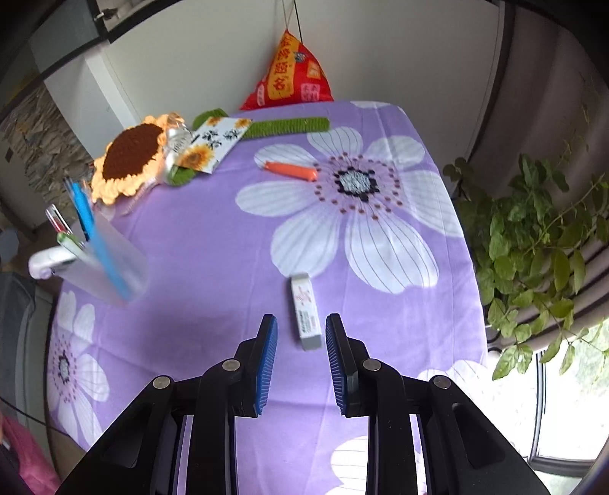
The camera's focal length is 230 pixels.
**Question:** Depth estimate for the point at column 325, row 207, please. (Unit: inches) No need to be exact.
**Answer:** approx. 9 inches

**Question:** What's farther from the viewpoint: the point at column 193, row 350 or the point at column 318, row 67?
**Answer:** the point at column 318, row 67

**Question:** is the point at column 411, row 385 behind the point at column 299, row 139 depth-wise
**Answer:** nope

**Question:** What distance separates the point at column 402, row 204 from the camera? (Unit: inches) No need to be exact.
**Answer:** approx. 9 inches

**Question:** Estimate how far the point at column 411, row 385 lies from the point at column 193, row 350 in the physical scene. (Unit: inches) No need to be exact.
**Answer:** approx. 7 inches

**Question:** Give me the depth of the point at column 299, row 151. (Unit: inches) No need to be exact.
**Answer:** approx. 11 inches

